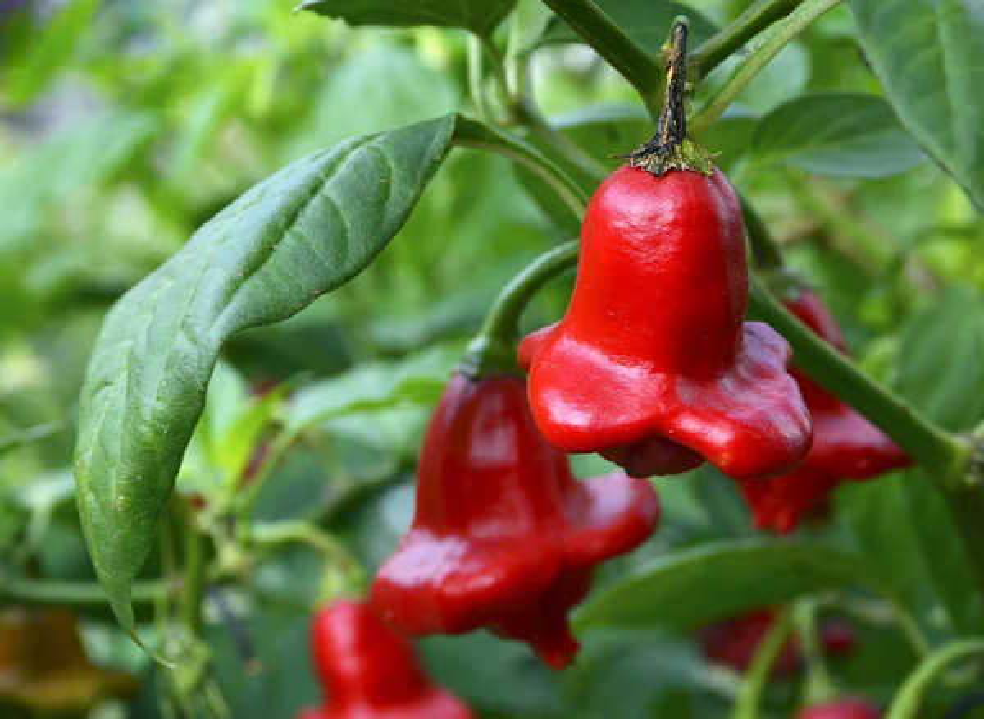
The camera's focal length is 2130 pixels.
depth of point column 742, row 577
53.7 cm
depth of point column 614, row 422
36.0 cm
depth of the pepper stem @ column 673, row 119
36.0 cm
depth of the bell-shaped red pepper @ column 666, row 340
36.6 cm
